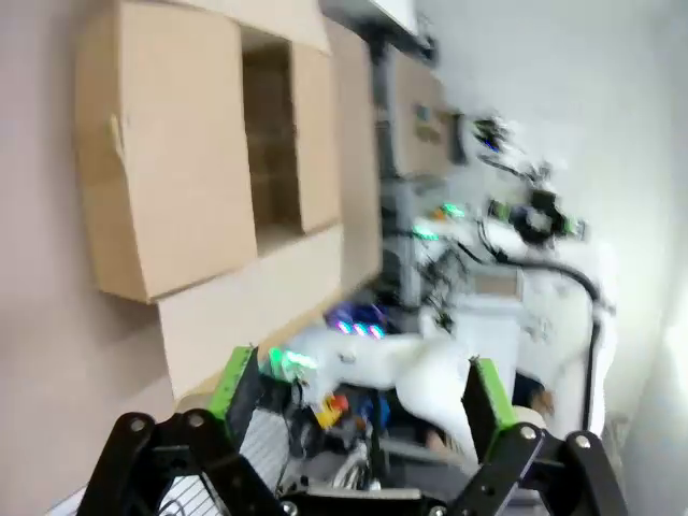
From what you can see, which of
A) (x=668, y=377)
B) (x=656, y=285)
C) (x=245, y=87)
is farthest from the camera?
(x=656, y=285)

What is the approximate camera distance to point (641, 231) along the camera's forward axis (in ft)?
7.98

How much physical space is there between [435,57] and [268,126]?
275.4 cm

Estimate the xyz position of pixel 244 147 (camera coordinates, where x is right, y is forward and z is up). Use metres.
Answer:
(-0.103, 0.382, 0.119)

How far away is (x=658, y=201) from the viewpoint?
2.32 m

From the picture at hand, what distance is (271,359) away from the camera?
84.4 centimetres

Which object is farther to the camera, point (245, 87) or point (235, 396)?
point (245, 87)

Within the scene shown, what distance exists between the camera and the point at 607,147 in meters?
2.42

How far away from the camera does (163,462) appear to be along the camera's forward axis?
0.293 feet

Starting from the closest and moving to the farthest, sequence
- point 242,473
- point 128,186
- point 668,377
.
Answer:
point 242,473, point 128,186, point 668,377

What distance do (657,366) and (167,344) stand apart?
11.037 feet

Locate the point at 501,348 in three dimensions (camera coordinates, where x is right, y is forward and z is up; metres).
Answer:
(0.801, 1.852, -0.436)

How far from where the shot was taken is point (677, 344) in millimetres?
2050

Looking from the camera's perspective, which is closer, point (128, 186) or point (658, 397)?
point (128, 186)

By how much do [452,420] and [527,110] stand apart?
2684mm

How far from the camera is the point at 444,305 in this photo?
6.577 ft

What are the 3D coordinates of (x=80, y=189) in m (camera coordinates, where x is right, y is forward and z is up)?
(-0.255, 0.311, 0.071)

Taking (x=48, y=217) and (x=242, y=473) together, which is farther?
(x=48, y=217)

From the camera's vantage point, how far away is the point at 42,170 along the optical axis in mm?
272

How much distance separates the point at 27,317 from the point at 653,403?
3463 millimetres

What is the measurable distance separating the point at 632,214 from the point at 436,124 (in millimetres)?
1757

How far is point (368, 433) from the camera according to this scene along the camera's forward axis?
1097 millimetres

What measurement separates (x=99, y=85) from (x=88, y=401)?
306 millimetres
